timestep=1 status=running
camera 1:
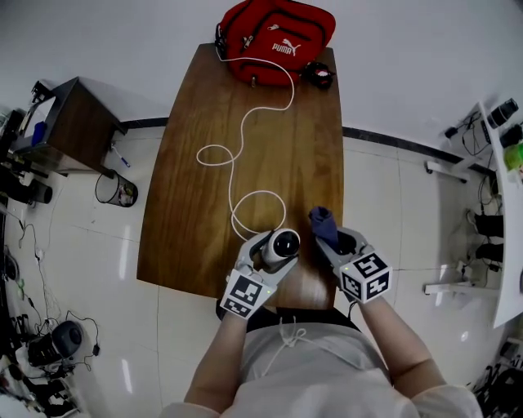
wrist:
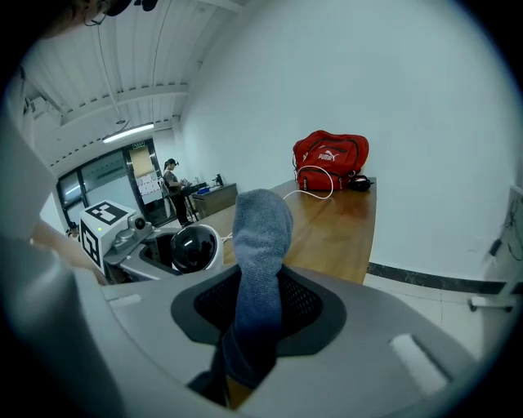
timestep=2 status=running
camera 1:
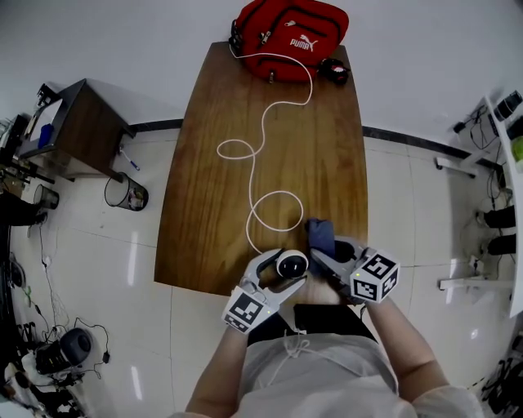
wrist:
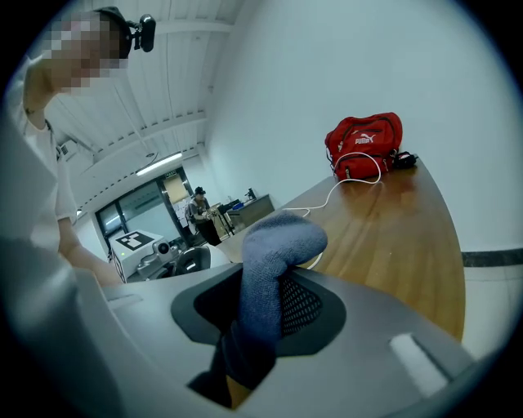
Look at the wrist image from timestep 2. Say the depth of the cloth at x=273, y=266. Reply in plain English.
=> 77 mm or so.
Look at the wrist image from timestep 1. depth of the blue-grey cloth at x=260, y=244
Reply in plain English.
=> About 88 mm.
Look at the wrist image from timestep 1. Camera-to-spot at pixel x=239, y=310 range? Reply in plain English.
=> Looks like 85 mm.
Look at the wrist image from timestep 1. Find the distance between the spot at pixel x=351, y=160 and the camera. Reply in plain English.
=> I'd estimate 456 mm.
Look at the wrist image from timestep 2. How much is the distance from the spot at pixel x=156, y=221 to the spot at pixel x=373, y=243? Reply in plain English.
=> Around 4614 mm.
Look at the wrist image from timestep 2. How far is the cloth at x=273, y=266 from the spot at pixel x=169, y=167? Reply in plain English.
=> Best guess: 4491 mm.
